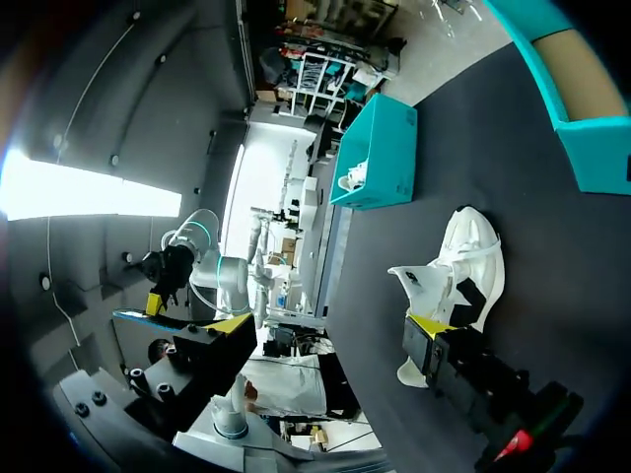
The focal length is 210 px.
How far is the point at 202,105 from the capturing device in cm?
301.1

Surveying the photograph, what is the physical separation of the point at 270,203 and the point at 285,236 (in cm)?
82.8

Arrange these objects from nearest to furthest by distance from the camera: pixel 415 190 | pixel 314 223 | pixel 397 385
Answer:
pixel 397 385
pixel 415 190
pixel 314 223

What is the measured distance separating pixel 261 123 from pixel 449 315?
545.8cm

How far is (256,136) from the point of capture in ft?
14.410

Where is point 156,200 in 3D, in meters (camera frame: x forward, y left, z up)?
(1.533, 1.799, 0.432)

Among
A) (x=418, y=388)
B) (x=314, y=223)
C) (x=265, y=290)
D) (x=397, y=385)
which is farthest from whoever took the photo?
(x=314, y=223)

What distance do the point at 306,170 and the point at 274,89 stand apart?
2.146 metres

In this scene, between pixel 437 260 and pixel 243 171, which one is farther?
pixel 243 171

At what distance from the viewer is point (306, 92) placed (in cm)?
326.6

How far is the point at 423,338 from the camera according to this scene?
0.270ft

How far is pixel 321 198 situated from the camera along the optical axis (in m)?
1.906

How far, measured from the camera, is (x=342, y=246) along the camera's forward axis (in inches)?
41.85

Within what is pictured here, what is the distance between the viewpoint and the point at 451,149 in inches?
14.26

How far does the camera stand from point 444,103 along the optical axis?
37.2cm

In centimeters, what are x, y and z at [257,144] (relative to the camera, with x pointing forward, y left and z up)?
(441.0, 178.2, 238.6)

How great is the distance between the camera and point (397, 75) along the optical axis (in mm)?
2199

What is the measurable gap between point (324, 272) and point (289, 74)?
136.41 inches

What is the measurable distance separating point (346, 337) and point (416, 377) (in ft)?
1.945

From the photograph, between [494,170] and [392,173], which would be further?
[392,173]

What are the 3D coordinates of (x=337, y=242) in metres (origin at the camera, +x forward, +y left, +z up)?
(1.160, -0.036, -0.002)

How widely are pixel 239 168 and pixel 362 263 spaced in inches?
183.99

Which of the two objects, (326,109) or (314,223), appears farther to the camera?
(326,109)
